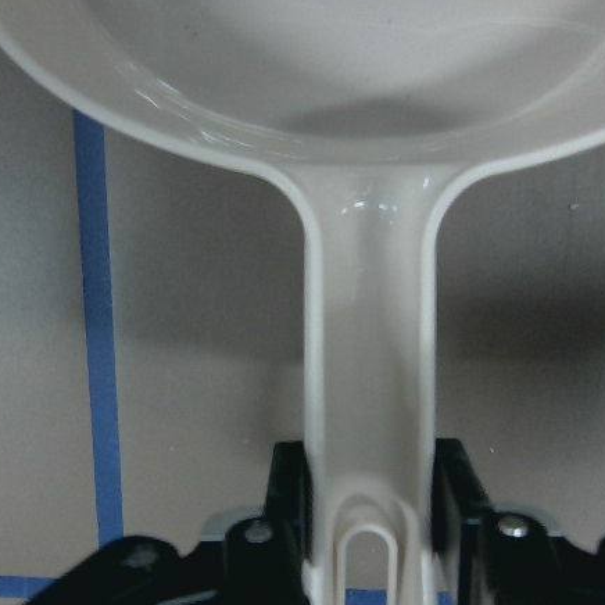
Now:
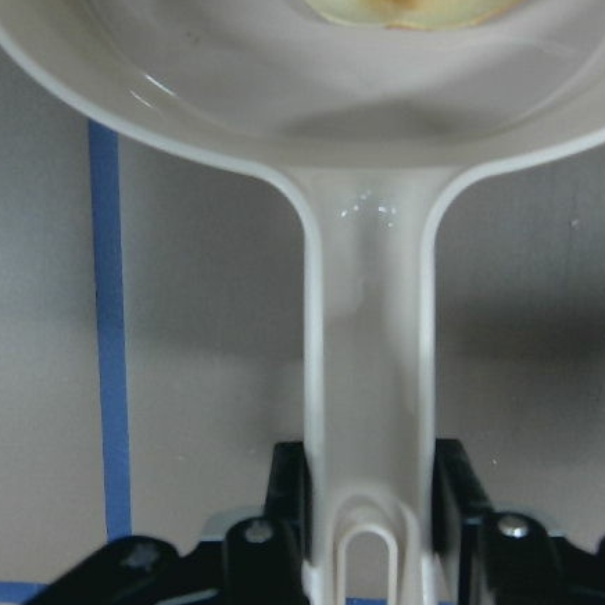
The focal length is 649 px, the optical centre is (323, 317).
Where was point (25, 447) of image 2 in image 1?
[13, 439]
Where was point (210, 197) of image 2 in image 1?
[199, 182]
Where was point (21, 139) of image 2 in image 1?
[3, 122]
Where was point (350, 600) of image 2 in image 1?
[348, 595]
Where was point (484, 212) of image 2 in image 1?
[482, 197]
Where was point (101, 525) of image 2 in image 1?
[92, 517]
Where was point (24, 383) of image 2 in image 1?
[10, 374]
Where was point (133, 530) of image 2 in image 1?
[126, 524]
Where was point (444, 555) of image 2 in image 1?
on the gripper
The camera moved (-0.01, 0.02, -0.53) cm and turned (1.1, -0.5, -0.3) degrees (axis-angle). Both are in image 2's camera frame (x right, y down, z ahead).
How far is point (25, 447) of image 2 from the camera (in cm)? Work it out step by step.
Same point in image 1: (13, 439)
Lens distortion: small
With the camera's turn undone = (13, 439) rotated by (-1.1, 0.5, 0.3) degrees = (18, 450)
Disparity in x = 18 − 25 = -7 px, too small to triangulate
Depth ≈ 24.3 cm
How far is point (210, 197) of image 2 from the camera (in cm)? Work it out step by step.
Same point in image 1: (199, 182)
Lens distortion: small
With the camera's turn undone = (199, 182) rotated by (-1.1, 0.5, 0.3) degrees = (206, 195)
Disparity in x = 206 − 210 = -4 px, too small to triangulate
Depth ≈ 22.1 cm
